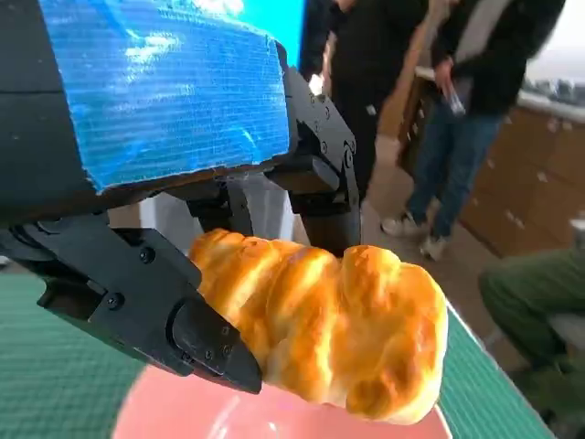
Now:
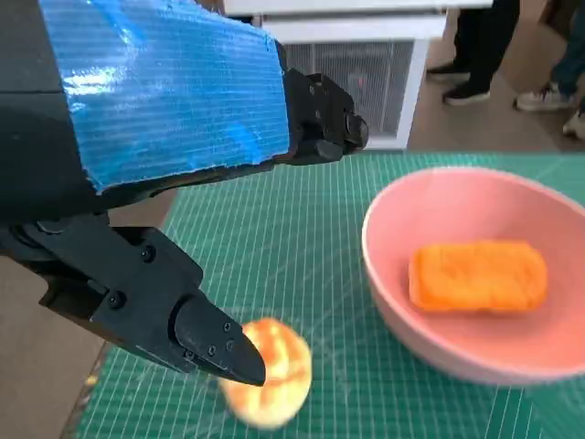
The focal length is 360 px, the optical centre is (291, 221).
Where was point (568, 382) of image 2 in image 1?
out of view
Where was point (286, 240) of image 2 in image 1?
[63, 400]
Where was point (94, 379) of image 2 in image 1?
out of view
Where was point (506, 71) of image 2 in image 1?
[373, 200]
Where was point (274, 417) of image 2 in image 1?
out of view
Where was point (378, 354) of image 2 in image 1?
out of view
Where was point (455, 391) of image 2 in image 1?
out of view
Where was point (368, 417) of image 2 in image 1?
out of view
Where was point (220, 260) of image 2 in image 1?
out of view
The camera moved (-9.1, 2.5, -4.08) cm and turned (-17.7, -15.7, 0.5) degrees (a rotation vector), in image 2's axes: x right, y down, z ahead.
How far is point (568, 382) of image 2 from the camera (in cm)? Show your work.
In image 1: out of view, so can't triangulate
Depth by eye ≈ 28.9 cm
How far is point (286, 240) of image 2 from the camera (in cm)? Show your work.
In image 1: (63, 400)
Lens distortion: small
Without the rotation = (63, 400) rotated by (17.7, 15.7, -0.5) degrees = (198, 265)
Shift in x = 198 - 286 = -88 px
Pixels from centre = 198 - 291 = -93 px
Depth = (focal length × move right - pixels from centre × move ahead) / shift = (360 × (-9.1) - (-93) × (-4.08)) / (-88) = (-3276 - 379.44) / (-88) = -3655.44 / (-88) = 41.5 cm
